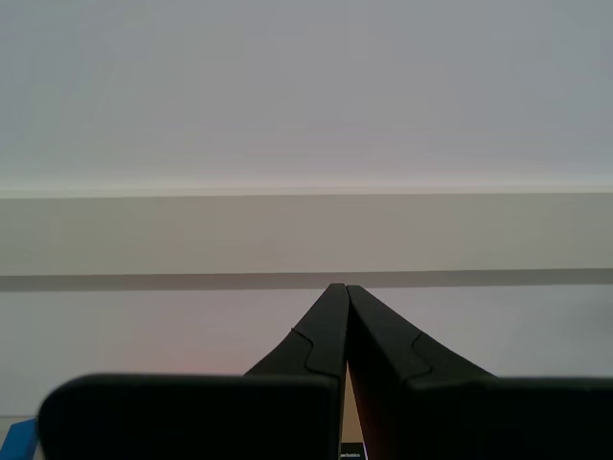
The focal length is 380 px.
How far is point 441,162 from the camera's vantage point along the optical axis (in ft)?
0.730

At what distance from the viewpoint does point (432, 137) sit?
0.709 feet

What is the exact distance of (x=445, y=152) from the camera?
220mm

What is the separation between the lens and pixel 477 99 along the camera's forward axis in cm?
20.8

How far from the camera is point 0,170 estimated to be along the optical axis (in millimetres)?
213

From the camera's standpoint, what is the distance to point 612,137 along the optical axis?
21.7 cm

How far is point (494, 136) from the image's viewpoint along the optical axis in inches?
8.53

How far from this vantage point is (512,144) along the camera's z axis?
0.716 ft
